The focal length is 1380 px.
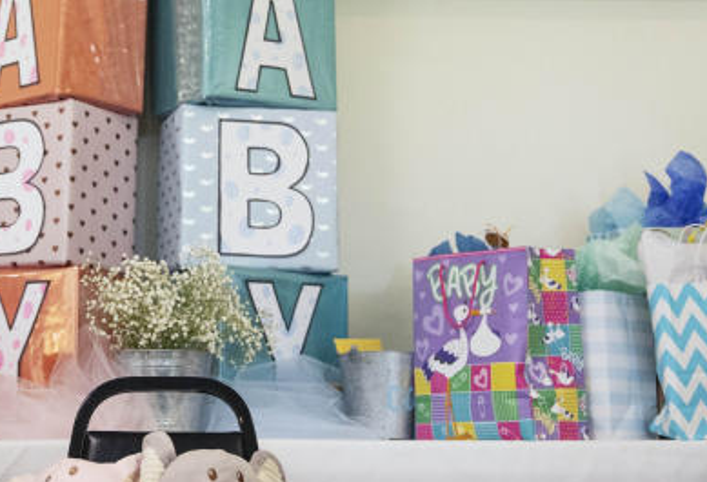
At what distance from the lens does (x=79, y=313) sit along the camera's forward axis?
2436 millimetres

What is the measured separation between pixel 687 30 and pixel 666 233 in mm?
825

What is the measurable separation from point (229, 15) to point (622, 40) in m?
1.01

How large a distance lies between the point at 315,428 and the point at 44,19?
2.97 feet

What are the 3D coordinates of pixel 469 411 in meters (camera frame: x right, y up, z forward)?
(0.19, -0.29, 2.45)

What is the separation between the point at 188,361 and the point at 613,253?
79 centimetres

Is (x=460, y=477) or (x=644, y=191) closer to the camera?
(x=460, y=477)

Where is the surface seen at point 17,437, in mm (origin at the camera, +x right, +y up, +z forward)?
(-554, -326, 2256)

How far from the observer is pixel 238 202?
260 centimetres

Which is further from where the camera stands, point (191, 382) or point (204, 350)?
point (204, 350)

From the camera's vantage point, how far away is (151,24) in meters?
2.82

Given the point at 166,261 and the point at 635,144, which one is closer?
the point at 166,261

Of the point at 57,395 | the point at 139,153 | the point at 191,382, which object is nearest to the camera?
the point at 191,382

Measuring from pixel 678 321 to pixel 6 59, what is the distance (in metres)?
1.31

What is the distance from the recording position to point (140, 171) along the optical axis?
2855 millimetres

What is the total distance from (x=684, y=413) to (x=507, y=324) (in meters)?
0.33

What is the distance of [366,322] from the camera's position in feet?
9.71

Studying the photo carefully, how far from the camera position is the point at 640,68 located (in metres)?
3.18

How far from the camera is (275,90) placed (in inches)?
104

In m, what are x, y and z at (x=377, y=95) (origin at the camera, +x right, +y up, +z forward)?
(0.05, 0.32, 3.05)

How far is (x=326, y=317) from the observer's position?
2.65 m

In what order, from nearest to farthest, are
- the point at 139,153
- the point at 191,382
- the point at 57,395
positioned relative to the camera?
the point at 191,382
the point at 57,395
the point at 139,153

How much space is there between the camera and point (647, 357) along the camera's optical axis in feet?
8.31
